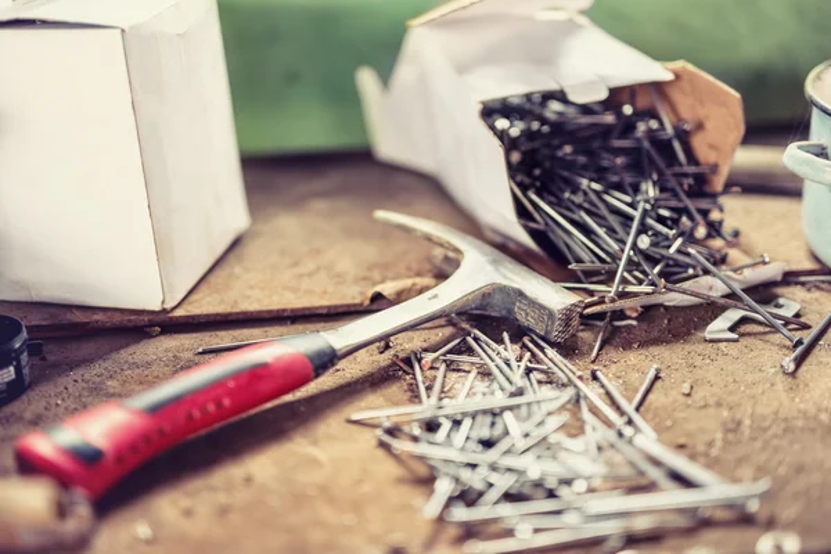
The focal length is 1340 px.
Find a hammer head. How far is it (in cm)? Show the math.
Position in the image: (490, 286)
Edge pixels: (374, 216), (576, 327)
Span in the image = sqrt((576 - 374)**2 + (327 - 216)**2) = 230 px
Physical span ~ 12.2 cm
Depth = focal length * physical span / span in the image = 1340 * 12.2 / 230 = 71.1 cm
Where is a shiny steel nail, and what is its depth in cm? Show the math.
Position in the image: (623, 405)
Edge pixels: (592, 370), (654, 438)
Span in the image = sqrt((654 - 592)**2 + (438 - 370)**2) = 92 px
Physical span ~ 4.5 cm
Depth = focal length * physical span / span in the image = 1340 * 4.5 / 92 = 65.5 cm
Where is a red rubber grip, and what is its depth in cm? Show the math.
Position in the image: (168, 414)
Edge pixels: (24, 470), (331, 348)
Span in the image = sqrt((331 - 24)**2 + (470 - 348)**2) = 330 px
Physical span ~ 14.7 cm
Depth = focal length * physical span / span in the image = 1340 * 14.7 / 330 = 59.7 cm
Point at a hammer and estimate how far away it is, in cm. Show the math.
Position in the image: (286, 366)
Edge pixels: (24, 470), (539, 274)
Span in the image = sqrt((539 - 24)**2 + (470 - 274)**2) = 551 px
Physical span ~ 25.6 cm
Depth = focal length * physical span / span in the image = 1340 * 25.6 / 551 = 62.3 cm
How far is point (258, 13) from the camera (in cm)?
91.7
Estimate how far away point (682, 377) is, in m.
0.678
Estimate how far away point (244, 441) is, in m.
0.631
